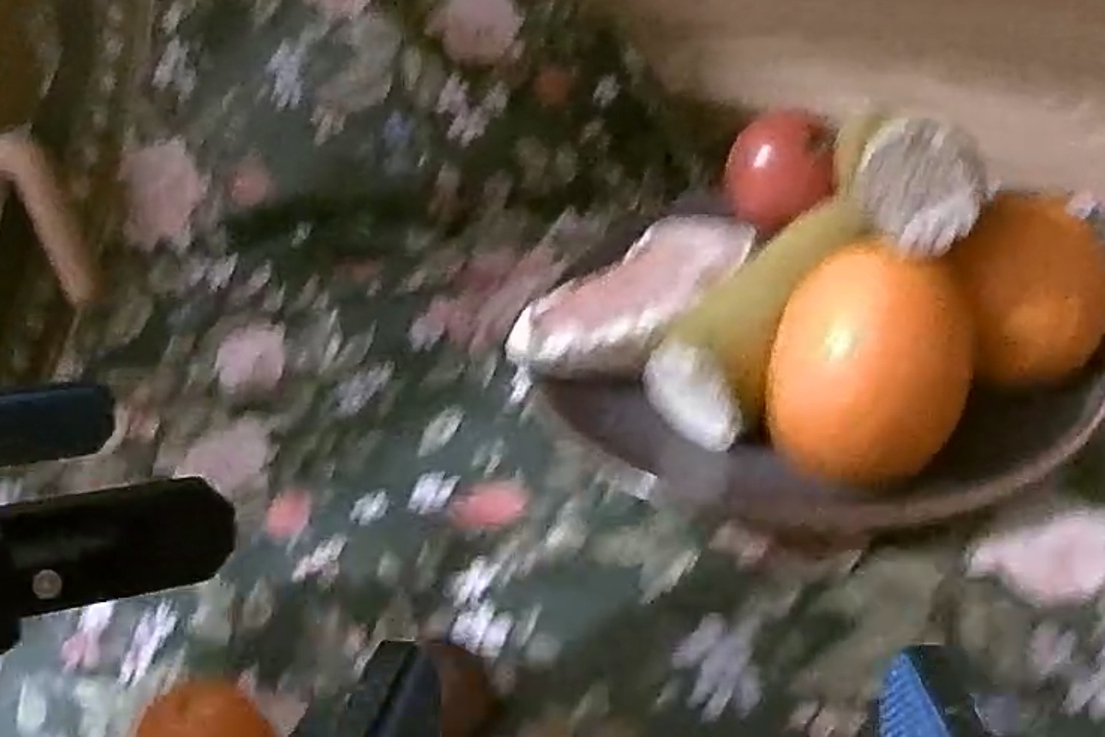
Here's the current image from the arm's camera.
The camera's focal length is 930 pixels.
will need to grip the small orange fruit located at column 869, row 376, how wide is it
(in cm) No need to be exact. 5 centimetres
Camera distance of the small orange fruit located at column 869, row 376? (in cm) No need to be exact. 21 centimetres
